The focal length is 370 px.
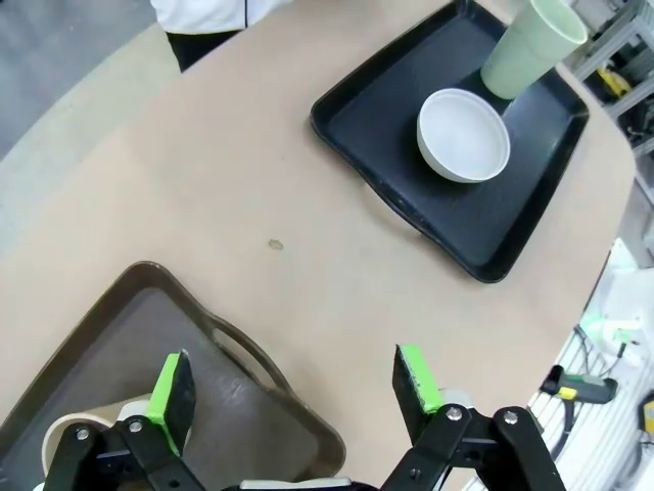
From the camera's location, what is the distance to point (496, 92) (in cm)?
53.4

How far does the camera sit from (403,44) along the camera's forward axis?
0.51 metres

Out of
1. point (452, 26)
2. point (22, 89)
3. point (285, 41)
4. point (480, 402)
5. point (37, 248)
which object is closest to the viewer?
point (37, 248)

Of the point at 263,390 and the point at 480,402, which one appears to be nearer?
the point at 263,390

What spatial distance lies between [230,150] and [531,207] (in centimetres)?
43.6

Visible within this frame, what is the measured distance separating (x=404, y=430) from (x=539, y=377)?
0.25 metres

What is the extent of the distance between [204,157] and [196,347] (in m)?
0.22

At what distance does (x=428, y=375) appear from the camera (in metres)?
0.12

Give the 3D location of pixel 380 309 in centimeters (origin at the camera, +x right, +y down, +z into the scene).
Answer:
(7.4, 6.7, 43.7)

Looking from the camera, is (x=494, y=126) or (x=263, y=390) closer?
(x=263, y=390)

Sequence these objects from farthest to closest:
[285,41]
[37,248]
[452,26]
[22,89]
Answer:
[22,89] > [452,26] > [285,41] > [37,248]

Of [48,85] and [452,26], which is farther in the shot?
[48,85]

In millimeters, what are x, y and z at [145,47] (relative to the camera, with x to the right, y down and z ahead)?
(-763, -904, 1334)

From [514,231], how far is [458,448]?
476 millimetres

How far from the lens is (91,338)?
0.34m

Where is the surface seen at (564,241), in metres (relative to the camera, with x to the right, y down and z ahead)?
(0.431, -0.020, 0.554)

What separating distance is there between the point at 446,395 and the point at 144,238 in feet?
1.20

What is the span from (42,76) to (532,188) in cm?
182.3

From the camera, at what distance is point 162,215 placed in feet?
1.29

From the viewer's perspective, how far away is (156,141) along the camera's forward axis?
1.342 ft

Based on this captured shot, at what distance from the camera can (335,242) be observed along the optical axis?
0.44 metres

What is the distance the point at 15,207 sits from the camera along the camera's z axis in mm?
1054

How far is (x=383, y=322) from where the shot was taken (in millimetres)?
435
